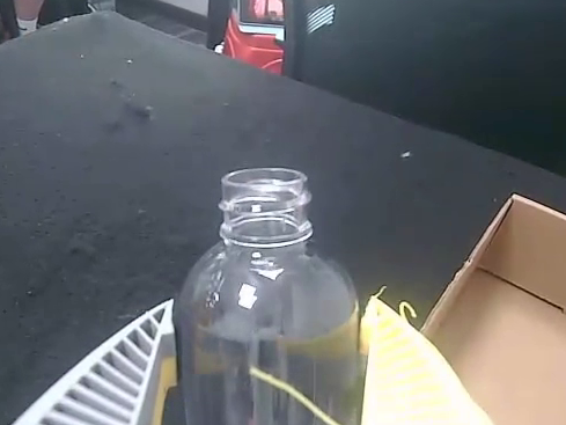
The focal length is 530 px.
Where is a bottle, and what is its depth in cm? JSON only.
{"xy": [262, 302], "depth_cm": 11.2}
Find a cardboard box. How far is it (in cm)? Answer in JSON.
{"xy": [533, 324], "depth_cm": 27.9}
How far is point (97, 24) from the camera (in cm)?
54.4
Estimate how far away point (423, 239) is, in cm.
32.8
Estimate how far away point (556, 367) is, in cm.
25.9
